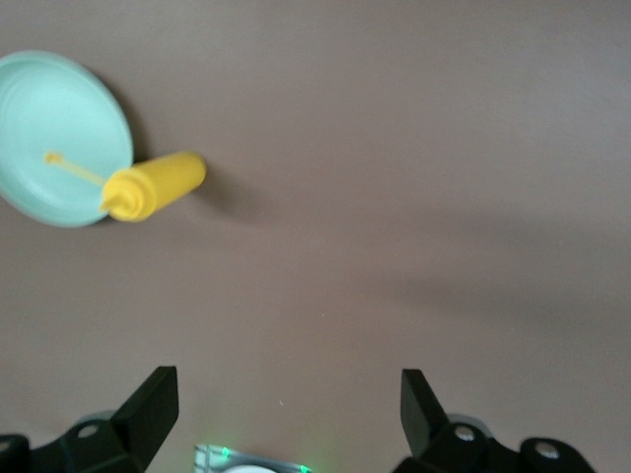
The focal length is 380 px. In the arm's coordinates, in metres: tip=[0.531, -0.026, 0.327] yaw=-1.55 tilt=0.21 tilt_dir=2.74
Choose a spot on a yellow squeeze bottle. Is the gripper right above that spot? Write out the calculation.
Yellow squeeze bottle: at (136, 191)
Where the gripper would land: (328, 207)
Error right in the picture ≈ -0.157 m
Error up in the picture ≈ 0.049 m
Picture right, in the arm's axes = (cos(yaw), sin(yaw)) = (cos(-1.55), sin(-1.55)) = (0.021, -1.000)
Picture up, in the arm's axes = (-sin(yaw), cos(yaw)) = (1.000, 0.021)
Move = error right * picture right + error up * picture up = -0.157 * (0.021, -1.000) + 0.049 * (1.000, 0.021) = (0.046, 0.158) m
Goal = tip + move = (0.531, -0.026) + (0.046, 0.158) = (0.577, 0.132) m
Length of the move = sqrt(0.046^2 + 0.158^2) = 0.165 m
Lined up (within 0.02 m)? 0.165 >= 0.02, so no
